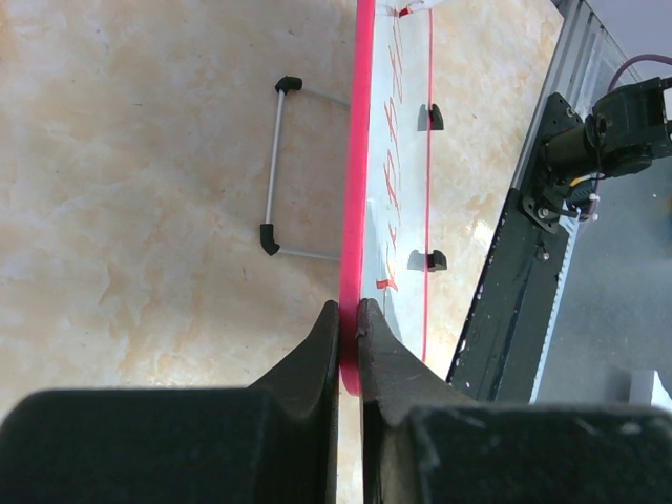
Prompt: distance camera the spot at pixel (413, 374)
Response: ~8.7 cm

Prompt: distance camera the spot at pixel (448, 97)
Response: ~50.5 cm

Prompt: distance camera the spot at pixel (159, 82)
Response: ~34.3 cm

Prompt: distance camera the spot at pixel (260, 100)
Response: ~38.4 cm

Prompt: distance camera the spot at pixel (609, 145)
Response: ~47.2 cm

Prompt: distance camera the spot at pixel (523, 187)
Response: ~54.7 cm

